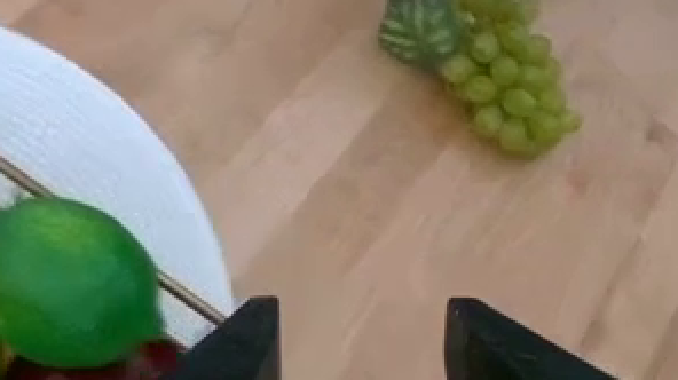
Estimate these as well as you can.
* **lens-to-spot at pixel <152, 74> distance:** 43 centimeters
* **lens-to-spot at pixel <159, 193> distance:** 40 centimeters
* **lens-to-spot at pixel <569, 42> distance:** 55 centimeters
* **lens-to-spot at pixel <431, 81> distance:** 49 centimeters
* **lens-to-spot at pixel <434, 120> distance:** 49 centimeters
* **lens-to-spot at pixel <37, 154> distance:** 38 centimeters
* **Distance (the spot at pixel <159, 193>, the spot at pixel <569, 42>):** 33 centimeters
* **the spot at pixel <527, 223> distance from viewpoint:** 48 centimeters
